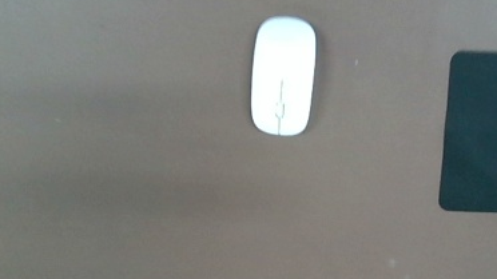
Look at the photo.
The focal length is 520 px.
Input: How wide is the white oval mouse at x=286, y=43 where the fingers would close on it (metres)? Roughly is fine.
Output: Roughly 0.06 metres.
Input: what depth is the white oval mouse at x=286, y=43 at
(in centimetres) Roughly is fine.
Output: Roughly 49 centimetres.
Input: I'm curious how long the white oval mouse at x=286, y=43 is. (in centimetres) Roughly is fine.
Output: Roughly 11 centimetres.
